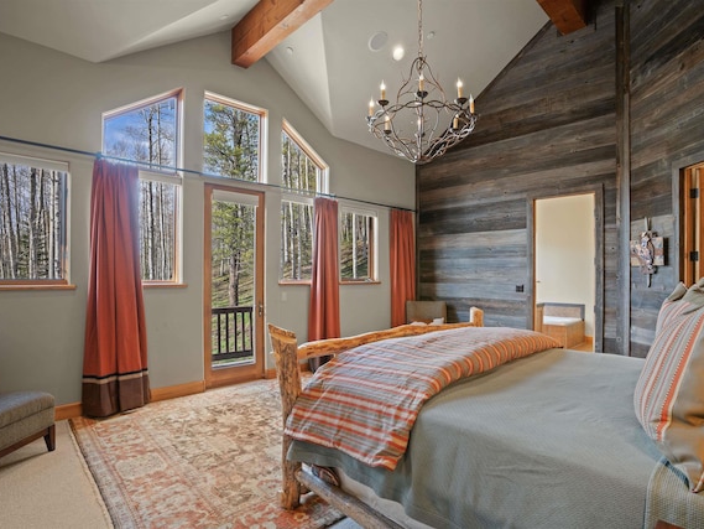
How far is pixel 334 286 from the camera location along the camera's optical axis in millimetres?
5180

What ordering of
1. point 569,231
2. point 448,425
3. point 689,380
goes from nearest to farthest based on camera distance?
point 689,380 → point 448,425 → point 569,231

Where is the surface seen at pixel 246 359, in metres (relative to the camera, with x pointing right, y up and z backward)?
(-1.23, -1.12, -4.67)

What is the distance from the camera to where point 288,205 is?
16.6 ft

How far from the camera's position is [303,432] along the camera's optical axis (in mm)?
1769

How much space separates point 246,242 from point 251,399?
176 centimetres

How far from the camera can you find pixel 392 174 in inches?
243

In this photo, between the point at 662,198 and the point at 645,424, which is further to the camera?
the point at 662,198

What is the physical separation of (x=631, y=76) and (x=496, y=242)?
231 cm

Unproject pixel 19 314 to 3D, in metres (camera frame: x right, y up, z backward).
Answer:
(-2.63, -0.39, -3.17)

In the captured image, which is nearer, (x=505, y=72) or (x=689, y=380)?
(x=689, y=380)

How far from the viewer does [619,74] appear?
4233 millimetres

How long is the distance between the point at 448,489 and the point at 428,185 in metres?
5.43

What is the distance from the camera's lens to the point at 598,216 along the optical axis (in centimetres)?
450

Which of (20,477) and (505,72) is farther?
(505,72)

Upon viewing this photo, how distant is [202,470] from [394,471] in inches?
63.2

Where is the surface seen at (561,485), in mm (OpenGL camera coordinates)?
(577, -608, -1086)

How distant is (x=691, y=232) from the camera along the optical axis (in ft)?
10.8

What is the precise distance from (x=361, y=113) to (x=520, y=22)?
2185 millimetres

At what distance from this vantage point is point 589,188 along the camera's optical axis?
4570 millimetres

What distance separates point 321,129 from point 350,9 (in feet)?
5.08

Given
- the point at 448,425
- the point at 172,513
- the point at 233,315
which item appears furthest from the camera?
the point at 233,315

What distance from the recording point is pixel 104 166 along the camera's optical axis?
11.5 feet
